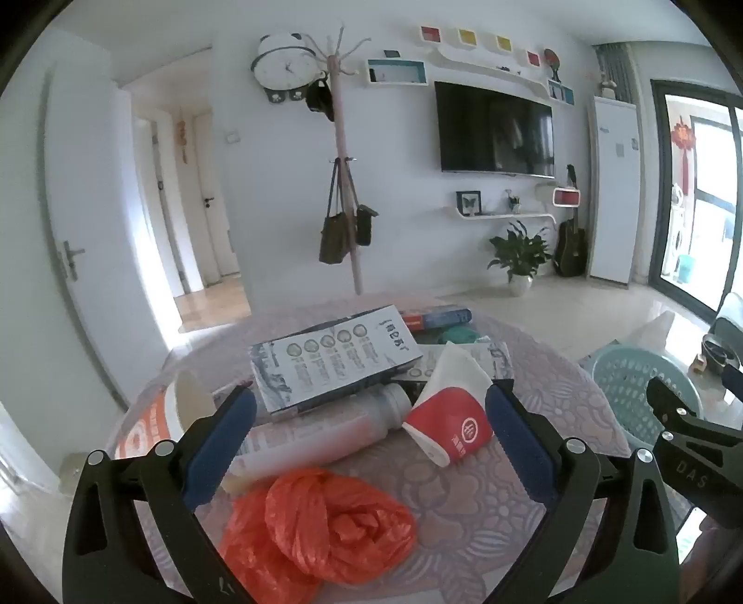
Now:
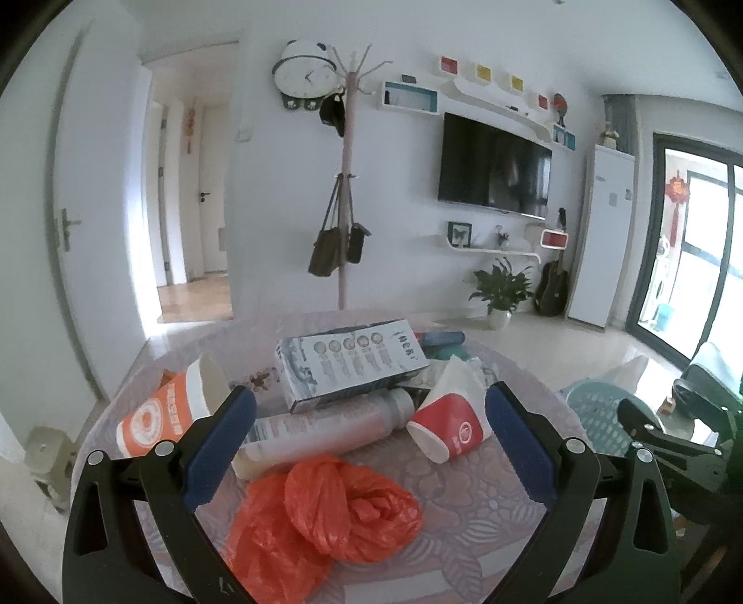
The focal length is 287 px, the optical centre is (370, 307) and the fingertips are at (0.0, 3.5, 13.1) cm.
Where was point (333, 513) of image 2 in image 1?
[312, 533]
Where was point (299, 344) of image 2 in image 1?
[270, 349]
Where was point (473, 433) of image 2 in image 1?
[480, 429]
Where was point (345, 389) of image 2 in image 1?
[326, 392]
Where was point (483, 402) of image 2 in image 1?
[484, 398]
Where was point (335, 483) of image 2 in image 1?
[314, 501]
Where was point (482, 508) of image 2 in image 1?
[490, 517]
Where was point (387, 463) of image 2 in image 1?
[383, 469]
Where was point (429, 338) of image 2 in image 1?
[431, 320]
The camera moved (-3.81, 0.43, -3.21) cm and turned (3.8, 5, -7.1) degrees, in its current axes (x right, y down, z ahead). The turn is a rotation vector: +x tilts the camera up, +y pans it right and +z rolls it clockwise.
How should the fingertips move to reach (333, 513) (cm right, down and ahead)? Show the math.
In image 1: (312, 533)
Lens distortion: too large to triangulate
Depth: about 14.5 cm
Right of the camera: about -2.3 cm
Down from the camera: about 13.0 cm
From the fingertips = (right, down, depth) - fingertips = (-2.3, 13.0, 14.5) - (0.0, 3.5, 13.1) = (-2.3, 9.5, 1.4) cm
Between the fingers? no
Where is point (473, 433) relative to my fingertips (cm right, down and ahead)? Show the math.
In image 1: (480, 429)
Lens distortion: too large to triangulate
Depth: about 23.0 cm
Right of the camera: about 9.4 cm
Down from the camera: about 11.4 cm
From the fingertips = (right, down, depth) - fingertips = (9.4, 11.4, 23.0) - (0.0, 3.5, 13.1) = (9.4, 7.9, 9.9) cm
Between the fingers? no
